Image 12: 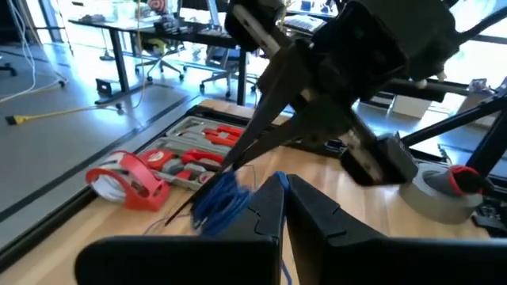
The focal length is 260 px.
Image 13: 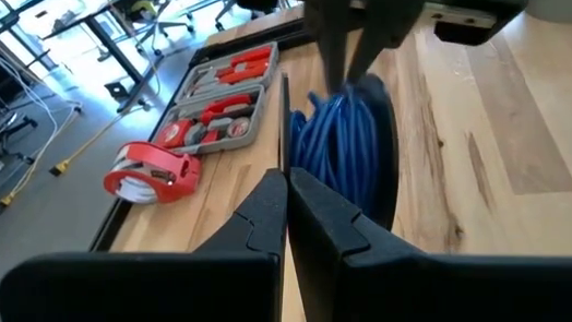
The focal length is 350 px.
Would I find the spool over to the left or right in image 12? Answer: Right.
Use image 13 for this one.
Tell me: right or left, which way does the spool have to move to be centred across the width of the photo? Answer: Right.
